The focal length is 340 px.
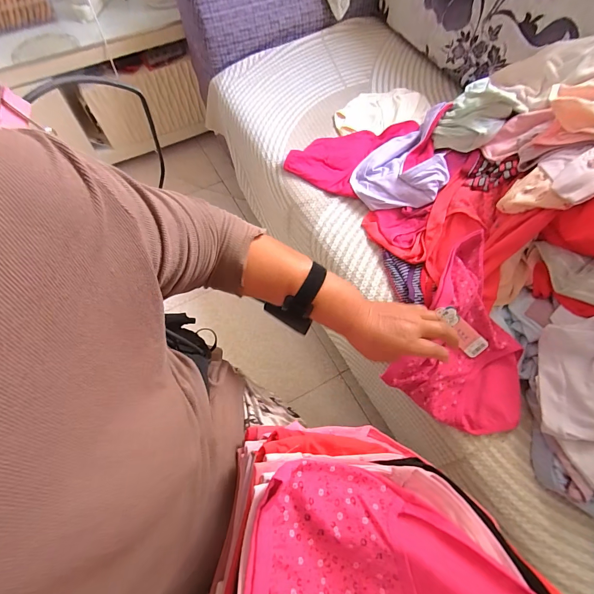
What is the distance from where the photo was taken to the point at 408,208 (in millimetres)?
603

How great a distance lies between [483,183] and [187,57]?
964 mm

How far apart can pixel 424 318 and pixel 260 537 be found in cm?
29.6

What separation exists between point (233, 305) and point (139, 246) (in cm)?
74.9

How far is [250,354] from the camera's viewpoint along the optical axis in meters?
0.914

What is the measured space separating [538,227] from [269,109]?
0.622 metres

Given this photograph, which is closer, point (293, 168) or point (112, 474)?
point (112, 474)

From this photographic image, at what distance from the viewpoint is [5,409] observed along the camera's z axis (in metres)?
0.158

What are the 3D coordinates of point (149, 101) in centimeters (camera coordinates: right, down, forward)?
(-46.3, -61.4, 105.8)

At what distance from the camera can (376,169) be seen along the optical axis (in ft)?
2.104

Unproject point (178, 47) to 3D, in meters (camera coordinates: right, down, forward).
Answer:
(-0.351, -0.741, 1.001)

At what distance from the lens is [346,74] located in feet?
2.794

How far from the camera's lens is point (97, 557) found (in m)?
0.205

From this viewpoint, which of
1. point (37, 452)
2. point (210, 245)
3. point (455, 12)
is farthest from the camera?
point (455, 12)

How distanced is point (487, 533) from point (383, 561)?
10.0cm

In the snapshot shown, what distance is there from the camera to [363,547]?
10.24 inches

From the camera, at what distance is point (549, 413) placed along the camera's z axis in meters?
0.423

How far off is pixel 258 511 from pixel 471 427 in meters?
0.333

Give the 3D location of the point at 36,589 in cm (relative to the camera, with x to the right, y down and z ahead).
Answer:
(-13.7, 15.4, 17.5)

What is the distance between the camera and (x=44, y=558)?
17.6 cm

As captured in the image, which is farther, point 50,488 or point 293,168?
point 293,168

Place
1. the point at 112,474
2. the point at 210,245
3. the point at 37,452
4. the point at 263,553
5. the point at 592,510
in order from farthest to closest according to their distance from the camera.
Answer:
the point at 592,510 → the point at 210,245 → the point at 263,553 → the point at 112,474 → the point at 37,452

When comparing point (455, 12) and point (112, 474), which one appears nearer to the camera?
point (112, 474)
